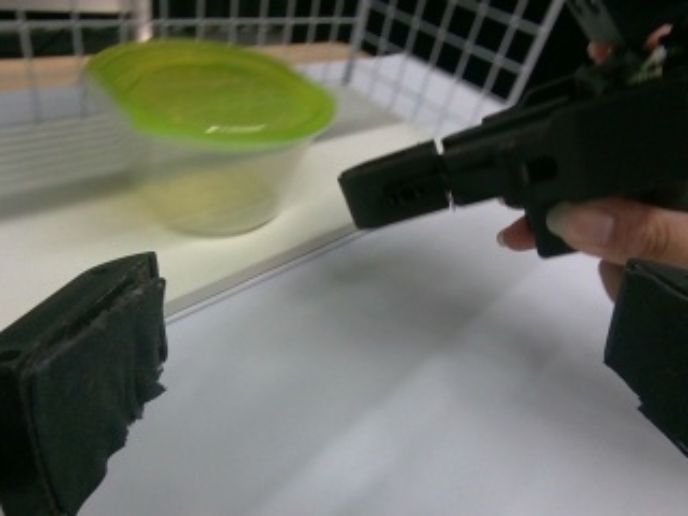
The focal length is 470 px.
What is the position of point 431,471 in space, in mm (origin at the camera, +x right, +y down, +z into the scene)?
(33, 82, 179)

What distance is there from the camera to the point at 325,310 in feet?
0.75

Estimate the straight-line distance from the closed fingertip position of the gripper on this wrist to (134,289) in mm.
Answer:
57

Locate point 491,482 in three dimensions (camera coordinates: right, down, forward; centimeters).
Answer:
(5.7, 8.8, 18.1)

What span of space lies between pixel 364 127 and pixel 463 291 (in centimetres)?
16.5

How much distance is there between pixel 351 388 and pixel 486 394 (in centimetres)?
6.4

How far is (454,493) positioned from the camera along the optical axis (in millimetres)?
174

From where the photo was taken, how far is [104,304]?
7.1cm

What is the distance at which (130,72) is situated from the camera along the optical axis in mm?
206

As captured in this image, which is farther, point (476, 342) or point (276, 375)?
point (476, 342)

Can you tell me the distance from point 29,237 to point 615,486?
0.885 feet

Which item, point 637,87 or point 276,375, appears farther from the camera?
point 276,375

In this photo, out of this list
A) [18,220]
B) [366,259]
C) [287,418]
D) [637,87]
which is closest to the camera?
[637,87]

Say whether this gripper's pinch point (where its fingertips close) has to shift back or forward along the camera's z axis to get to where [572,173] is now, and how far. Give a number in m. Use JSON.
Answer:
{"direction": "forward", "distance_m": 0.020}

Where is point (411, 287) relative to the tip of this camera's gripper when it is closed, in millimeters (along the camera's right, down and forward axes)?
(28, 8, 144)

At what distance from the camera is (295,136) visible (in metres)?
0.19

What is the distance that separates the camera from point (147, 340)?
0.264ft

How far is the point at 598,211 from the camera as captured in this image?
145mm

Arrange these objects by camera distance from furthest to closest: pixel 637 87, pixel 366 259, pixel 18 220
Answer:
pixel 366 259 > pixel 18 220 > pixel 637 87

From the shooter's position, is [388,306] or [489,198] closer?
[489,198]

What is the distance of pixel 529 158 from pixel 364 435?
0.390ft

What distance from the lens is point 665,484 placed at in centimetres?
19.9

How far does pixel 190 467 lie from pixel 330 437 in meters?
0.05

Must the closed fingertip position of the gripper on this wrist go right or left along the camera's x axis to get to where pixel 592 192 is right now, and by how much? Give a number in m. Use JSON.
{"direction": "right", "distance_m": 0.062}

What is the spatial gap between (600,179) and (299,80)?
16.0cm

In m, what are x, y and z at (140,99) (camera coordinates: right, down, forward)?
(-0.082, -0.064, 0.187)

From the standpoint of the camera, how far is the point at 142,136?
7.26 inches
